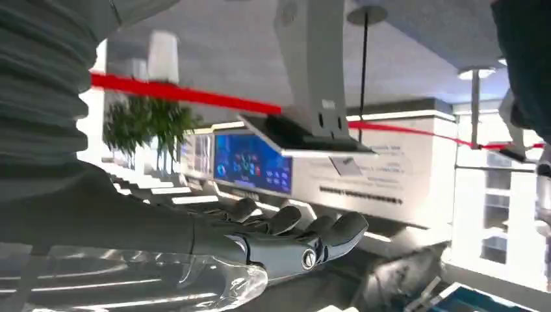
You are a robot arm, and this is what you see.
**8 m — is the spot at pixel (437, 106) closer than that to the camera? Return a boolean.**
true

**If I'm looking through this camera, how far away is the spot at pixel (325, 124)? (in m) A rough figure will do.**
1.04

